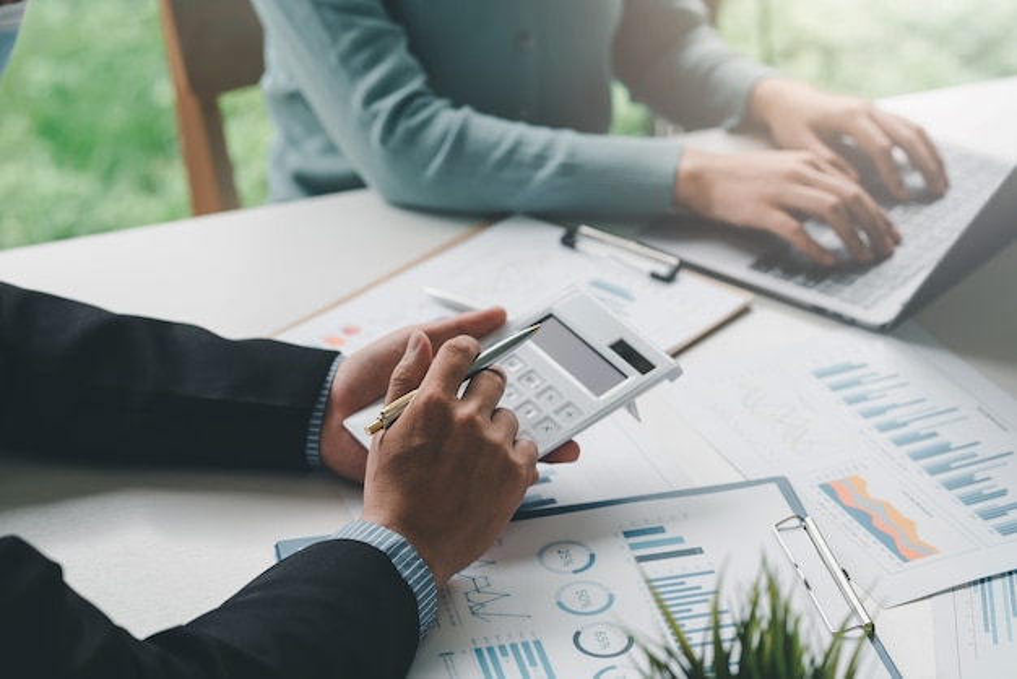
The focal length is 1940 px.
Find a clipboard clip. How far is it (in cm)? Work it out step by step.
Position in the image: (830, 567)
Edge pixels: (787, 517), (869, 637)
Span in pixels = √((869 − 787)² + (637 − 517)²) = 145 px
Real span ≈ 7.8 cm
Depth = focal length × real span / span in pixels = 1940 × 7.8 / 145 = 104.4 cm
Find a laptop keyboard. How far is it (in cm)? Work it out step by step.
Position in the image: (912, 226)
Edge pixels: (801, 285), (1006, 171)
Span in pixels = √((1006 − 801)² + (285 − 171)²) = 235 px
Real span ≈ 16.3 cm
Depth = focal length × real span / span in pixels = 1940 × 16.3 / 235 = 134.6 cm
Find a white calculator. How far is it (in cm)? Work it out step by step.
Position in the image: (569, 372)
Edge pixels: (358, 437), (660, 350)
Span in pixels = √((660 − 358)² + (437 − 350)²) = 314 px
Real span ≈ 18.4 cm
Depth = focal length × real span / span in pixels = 1940 × 18.4 / 314 = 113.7 cm
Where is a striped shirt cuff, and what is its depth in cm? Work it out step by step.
Position in the image: (319, 419)
Edge pixels: (309, 467), (337, 354)
Span in pixels = √((337 − 309)² + (467 − 354)²) = 116 px
Real span ≈ 6.8 cm
Depth = focal length × real span / span in pixels = 1940 × 6.8 / 116 = 113.7 cm
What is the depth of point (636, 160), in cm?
140.8
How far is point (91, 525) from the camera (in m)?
1.101
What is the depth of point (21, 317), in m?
1.182
